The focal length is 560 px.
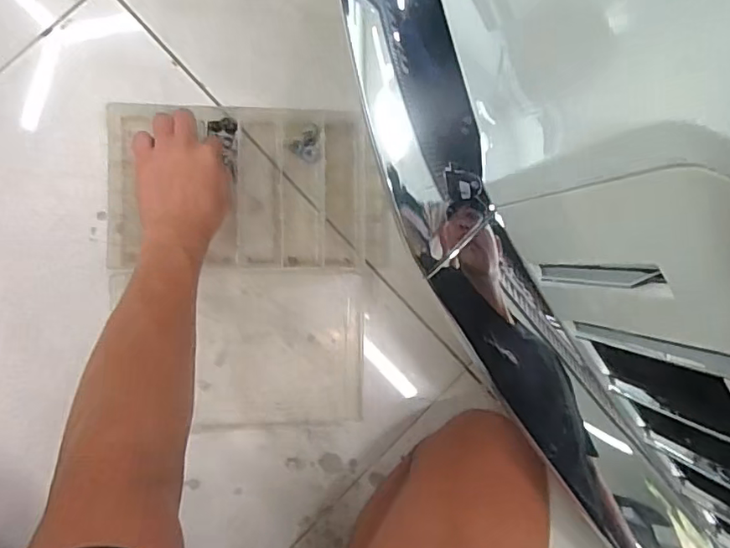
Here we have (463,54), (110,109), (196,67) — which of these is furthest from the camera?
(196,67)

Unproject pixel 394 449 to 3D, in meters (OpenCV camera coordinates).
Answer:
(0.034, 0.207, 0.663)

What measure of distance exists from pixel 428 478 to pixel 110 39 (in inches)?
21.86

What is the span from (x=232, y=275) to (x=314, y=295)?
0.312 feet

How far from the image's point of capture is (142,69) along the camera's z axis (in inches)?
23.35

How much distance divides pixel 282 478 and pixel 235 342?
16.6 centimetres

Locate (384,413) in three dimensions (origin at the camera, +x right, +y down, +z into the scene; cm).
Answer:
(2.2, 16.3, 65.5)

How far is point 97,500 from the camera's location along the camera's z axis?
0.277 m

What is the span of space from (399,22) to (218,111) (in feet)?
0.819

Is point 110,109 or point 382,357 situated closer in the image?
point 110,109

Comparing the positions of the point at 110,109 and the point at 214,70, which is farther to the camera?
the point at 214,70

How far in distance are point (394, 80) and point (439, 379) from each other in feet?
1.205

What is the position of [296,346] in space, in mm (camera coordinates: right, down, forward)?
(-80, 83, 640)

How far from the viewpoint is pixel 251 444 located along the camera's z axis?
63.0 cm

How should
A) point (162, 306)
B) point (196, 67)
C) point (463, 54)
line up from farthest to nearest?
point (196, 67)
point (463, 54)
point (162, 306)

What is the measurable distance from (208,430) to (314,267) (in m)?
0.215

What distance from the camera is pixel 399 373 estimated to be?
0.660 meters

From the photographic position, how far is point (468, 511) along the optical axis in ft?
1.611

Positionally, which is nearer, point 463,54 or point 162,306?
point 162,306

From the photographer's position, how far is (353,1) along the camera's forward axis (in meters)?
0.417

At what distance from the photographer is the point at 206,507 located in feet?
2.024

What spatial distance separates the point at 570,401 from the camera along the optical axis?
395 mm

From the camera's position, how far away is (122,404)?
1.059 ft
